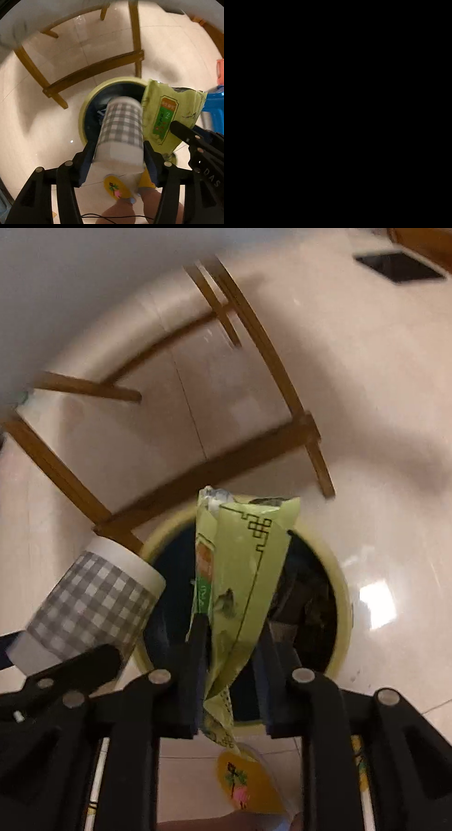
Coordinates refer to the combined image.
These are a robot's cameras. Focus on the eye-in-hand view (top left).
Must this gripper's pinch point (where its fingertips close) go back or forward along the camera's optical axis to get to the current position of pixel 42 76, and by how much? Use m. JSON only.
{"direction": "forward", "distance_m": 0.191}

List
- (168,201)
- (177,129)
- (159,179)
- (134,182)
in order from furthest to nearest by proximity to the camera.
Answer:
1. (134,182)
2. (177,129)
3. (159,179)
4. (168,201)

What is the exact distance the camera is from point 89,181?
0.486 m

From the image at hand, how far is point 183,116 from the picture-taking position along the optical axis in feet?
0.371

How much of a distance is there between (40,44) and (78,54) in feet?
1.274

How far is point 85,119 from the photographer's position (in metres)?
0.259

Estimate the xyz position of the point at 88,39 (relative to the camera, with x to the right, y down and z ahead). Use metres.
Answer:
(-0.145, -0.431, 0.517)

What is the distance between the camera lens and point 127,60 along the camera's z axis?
0.354 m

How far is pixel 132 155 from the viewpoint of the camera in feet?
0.279

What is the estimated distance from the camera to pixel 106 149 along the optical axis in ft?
0.296

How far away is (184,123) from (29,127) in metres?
0.722

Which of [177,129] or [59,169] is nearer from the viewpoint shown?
[59,169]

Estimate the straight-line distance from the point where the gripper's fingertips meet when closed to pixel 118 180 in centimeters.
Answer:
45.5

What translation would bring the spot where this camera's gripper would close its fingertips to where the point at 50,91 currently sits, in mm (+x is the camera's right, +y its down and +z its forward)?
(-245, -120, 228)

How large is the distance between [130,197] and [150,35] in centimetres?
96.0

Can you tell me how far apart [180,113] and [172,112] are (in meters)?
0.012

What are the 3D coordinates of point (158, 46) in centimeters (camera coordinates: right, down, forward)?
(27.2, -39.8, 50.0)

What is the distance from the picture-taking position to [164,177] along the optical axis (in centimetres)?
5.7

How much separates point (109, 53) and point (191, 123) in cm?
53.4

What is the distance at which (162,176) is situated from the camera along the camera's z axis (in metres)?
0.058

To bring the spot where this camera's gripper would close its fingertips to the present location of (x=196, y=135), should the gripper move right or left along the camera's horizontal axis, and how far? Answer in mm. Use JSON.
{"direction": "right", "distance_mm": 75}

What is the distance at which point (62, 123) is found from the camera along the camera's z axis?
50.0 centimetres

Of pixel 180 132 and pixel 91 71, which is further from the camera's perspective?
pixel 91 71

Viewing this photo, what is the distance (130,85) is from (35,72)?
1.077 ft

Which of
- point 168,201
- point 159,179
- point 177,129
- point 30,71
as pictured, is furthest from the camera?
point 30,71

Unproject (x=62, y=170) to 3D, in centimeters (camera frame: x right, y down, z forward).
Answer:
(-3.6, 4.2, 6.3)

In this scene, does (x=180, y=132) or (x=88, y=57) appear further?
(x=88, y=57)
